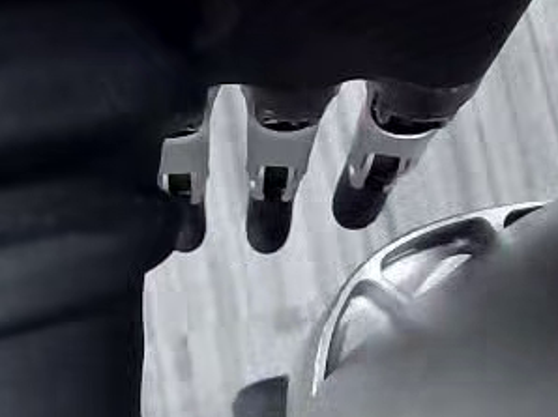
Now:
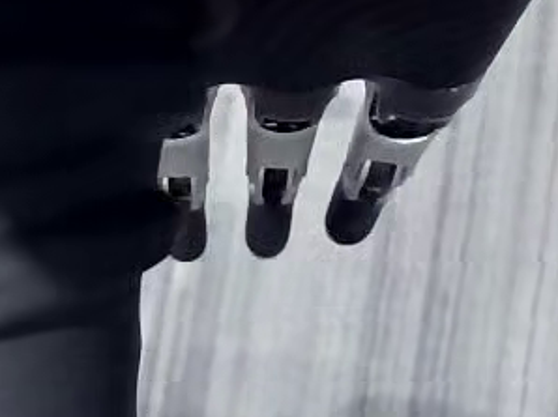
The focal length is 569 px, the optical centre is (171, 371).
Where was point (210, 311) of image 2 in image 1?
out of view
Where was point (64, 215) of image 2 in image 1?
on the gripper
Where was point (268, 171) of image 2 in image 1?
on the gripper
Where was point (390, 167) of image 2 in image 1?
on the gripper
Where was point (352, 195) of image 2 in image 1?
on the gripper
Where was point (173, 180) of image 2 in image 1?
on the gripper
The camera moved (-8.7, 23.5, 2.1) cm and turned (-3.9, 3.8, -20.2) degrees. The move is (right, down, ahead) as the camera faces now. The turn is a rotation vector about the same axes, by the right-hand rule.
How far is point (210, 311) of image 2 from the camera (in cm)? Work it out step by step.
Match in image 1: out of view, so can't triangulate
Estimated depth: about 62.2 cm
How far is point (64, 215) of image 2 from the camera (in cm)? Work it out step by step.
Match in image 1: it moves with the camera, so can't triangulate
Estimated depth: about 5.2 cm
